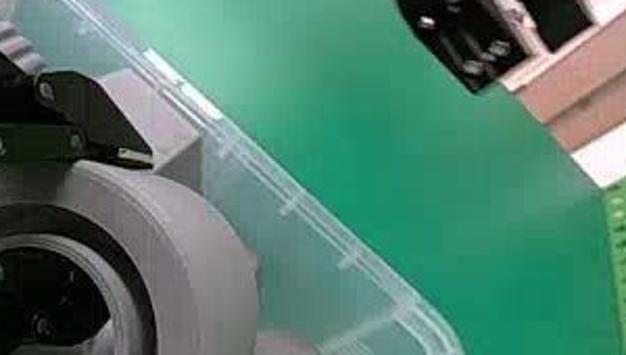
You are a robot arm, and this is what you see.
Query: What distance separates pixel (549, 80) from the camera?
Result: 79.5 inches
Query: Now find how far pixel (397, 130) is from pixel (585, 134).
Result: 44.4 inches
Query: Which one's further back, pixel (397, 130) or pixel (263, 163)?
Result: Pixel (397, 130)
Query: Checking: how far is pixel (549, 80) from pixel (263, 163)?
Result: 83.6 inches
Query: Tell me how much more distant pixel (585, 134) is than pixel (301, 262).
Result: 46.7 inches
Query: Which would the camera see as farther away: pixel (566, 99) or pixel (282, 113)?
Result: Pixel (566, 99)
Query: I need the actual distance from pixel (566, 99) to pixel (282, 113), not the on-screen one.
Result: 63.4 inches
